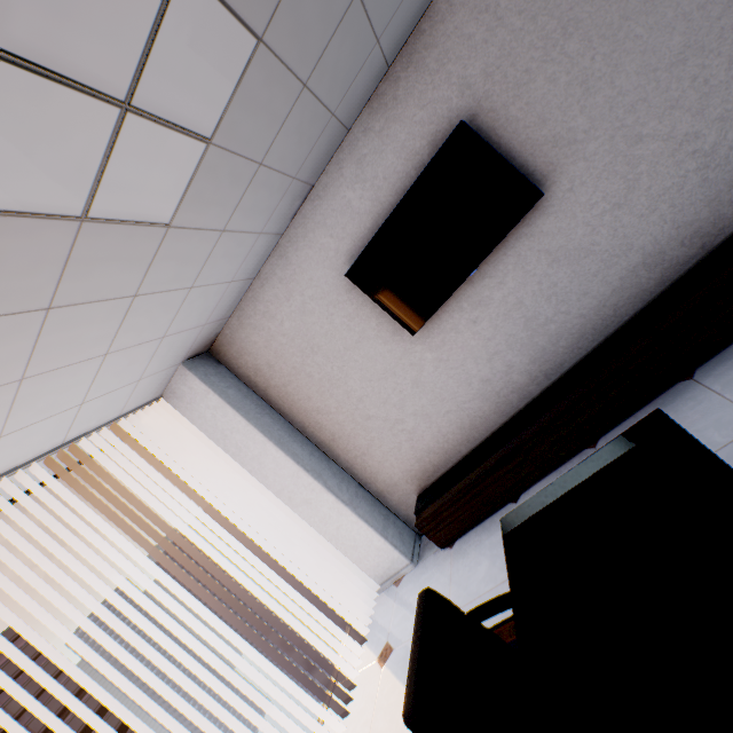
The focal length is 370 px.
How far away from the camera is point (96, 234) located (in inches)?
65.8

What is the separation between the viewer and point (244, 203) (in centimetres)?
246

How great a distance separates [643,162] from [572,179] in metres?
0.45

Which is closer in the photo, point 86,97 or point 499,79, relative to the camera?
point 86,97

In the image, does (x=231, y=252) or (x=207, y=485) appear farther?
(x=207, y=485)

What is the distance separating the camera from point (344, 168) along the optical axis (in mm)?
3027

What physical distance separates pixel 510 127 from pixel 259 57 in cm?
185

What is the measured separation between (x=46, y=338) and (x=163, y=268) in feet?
2.32

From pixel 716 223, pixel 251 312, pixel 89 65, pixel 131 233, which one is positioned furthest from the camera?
pixel 251 312

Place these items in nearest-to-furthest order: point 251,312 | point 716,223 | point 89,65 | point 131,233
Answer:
point 89,65
point 131,233
point 716,223
point 251,312

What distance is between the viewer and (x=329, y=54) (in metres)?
2.08

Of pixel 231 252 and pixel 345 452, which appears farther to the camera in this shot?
pixel 345 452

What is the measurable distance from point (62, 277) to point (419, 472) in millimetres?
3172

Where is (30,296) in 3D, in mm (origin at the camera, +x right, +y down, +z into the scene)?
(-1485, -311, 1619)

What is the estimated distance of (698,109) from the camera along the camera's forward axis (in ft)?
7.88

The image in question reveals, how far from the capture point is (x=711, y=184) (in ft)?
8.20

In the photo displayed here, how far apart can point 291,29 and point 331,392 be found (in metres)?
2.69

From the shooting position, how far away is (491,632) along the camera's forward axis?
154 cm

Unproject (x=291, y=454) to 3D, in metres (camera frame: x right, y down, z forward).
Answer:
(-0.73, 0.86, 3.58)

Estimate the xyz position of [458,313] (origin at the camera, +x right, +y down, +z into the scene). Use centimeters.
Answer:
(79, -46, 315)

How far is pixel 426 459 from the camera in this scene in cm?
365

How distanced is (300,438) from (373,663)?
79.9 inches

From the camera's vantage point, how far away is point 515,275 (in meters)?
2.96
